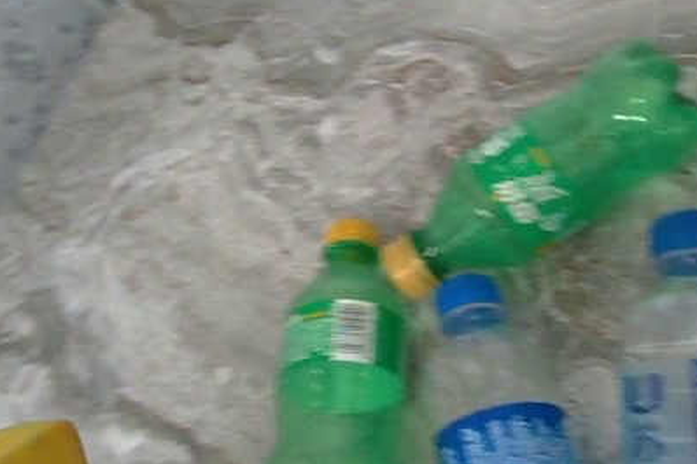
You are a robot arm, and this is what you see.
Suppose a haze effect is added that grows stronger toward the bottom of the picture; which of the green bottle located at x=557, y=168 or the yellow cap located at x=401, y=260 looks hazier?
Answer: the yellow cap
If I drag the yellow cap located at x=401, y=260 straight toward the green bottle located at x=557, y=168, which way does it move in the image, left or right?
Answer: right
Which direction, right or left, is a sideways-moving arm going if it passes over the green bottle located at x=557, y=168 before the yellow cap located at x=401, y=260?
Answer: left
